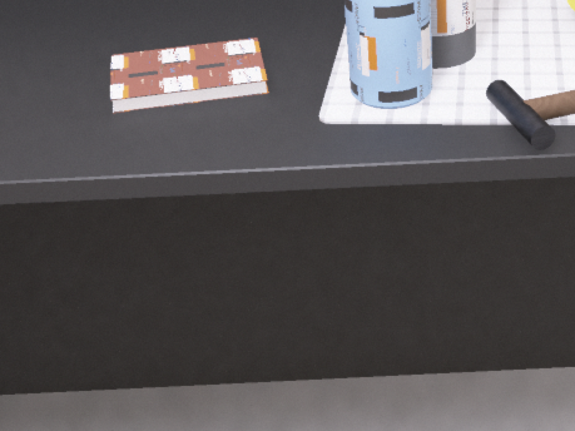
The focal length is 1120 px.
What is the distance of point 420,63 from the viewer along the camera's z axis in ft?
3.795

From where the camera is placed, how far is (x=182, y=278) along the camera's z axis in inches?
81.97

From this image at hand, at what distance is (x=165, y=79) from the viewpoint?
1255mm

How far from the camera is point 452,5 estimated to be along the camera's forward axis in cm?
121.1

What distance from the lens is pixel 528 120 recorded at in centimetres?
108.6

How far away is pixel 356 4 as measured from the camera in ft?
3.692

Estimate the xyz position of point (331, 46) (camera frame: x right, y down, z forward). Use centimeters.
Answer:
(5.2, -20.1, 132.9)

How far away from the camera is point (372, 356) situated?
2164mm

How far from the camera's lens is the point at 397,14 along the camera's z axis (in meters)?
1.116

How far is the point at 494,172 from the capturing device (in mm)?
1094

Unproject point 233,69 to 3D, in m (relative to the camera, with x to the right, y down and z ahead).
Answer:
(-0.060, -0.164, 1.262)

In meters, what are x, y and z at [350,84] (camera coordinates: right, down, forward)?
(0.068, -0.142, 1.206)
